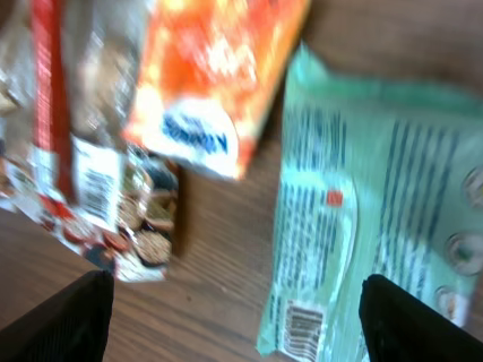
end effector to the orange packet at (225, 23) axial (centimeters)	6.6
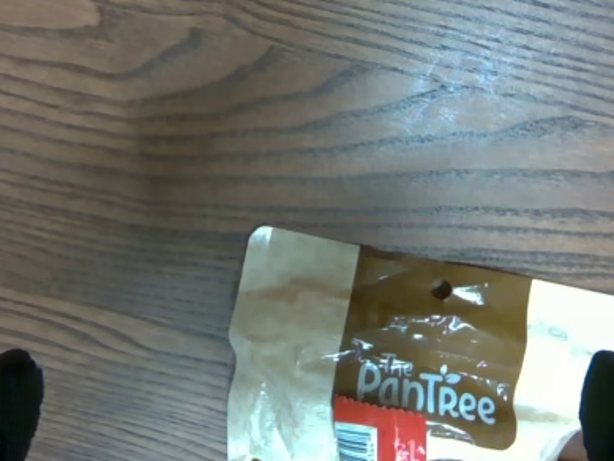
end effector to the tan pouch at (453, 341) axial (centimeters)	8.0
